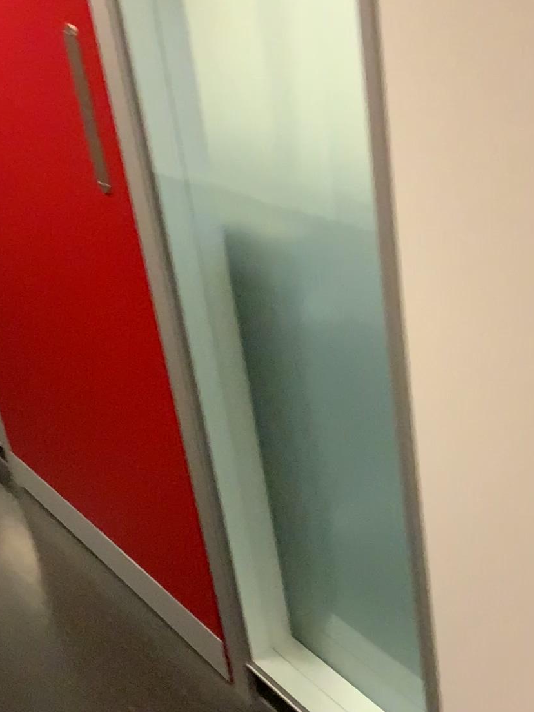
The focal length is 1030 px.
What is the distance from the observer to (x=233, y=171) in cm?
137

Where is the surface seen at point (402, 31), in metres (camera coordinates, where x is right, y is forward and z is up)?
(0.11, 0.87, 0.27)

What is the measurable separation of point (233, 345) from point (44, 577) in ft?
3.07

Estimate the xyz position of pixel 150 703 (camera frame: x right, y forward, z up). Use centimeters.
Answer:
(-21, 179, -62)

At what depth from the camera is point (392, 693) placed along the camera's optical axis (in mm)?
1545

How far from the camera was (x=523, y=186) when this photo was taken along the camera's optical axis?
2.75ft

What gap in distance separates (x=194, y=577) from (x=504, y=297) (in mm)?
1043

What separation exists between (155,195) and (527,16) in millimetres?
697

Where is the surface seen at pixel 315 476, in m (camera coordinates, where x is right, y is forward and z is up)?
(0.07, 1.49, -0.17)

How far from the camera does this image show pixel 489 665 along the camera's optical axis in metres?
1.14

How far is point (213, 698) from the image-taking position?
5.86 feet

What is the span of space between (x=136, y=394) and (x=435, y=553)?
26.4 inches

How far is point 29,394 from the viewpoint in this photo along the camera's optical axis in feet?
7.05

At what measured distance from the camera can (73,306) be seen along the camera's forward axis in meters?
1.74

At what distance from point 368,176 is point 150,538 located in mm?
1055

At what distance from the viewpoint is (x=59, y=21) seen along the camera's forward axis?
4.42 feet

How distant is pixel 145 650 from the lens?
1920 mm
